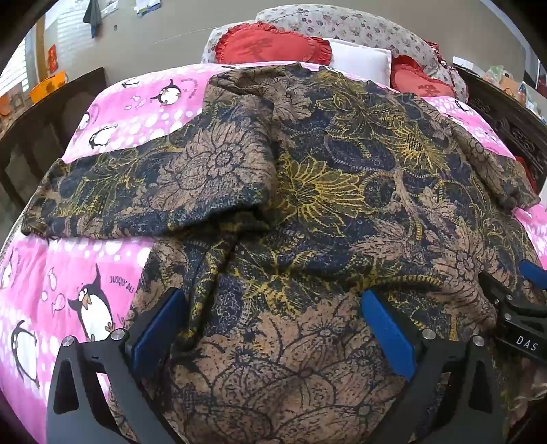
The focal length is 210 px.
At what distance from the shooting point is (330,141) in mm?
173

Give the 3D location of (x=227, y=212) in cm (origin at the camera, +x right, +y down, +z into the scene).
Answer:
(-2.6, -0.8, 11.6)

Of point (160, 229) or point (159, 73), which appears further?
point (159, 73)

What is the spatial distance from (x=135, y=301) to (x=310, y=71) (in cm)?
32.6

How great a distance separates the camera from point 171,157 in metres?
0.159

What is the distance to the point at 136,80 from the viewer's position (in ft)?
0.774

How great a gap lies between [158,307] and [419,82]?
1.040m

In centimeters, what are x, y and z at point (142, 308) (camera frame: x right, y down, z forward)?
(-7.3, 4.5, 9.4)

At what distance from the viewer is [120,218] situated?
0.423ft

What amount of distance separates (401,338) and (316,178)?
0.409 feet

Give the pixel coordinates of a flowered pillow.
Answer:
[342, 24]

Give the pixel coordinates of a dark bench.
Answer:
(37, 129)

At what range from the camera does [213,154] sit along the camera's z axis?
5.61 inches

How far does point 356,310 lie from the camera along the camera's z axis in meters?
0.100

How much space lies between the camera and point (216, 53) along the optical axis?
0.635 meters

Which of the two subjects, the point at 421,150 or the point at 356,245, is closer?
the point at 356,245

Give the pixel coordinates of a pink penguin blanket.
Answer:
(68,273)

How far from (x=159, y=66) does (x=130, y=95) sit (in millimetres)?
1190

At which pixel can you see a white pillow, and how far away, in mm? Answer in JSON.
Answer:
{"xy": [362, 57], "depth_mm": 549}

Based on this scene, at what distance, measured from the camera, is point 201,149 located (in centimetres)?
15.0

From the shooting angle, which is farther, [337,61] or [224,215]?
[337,61]
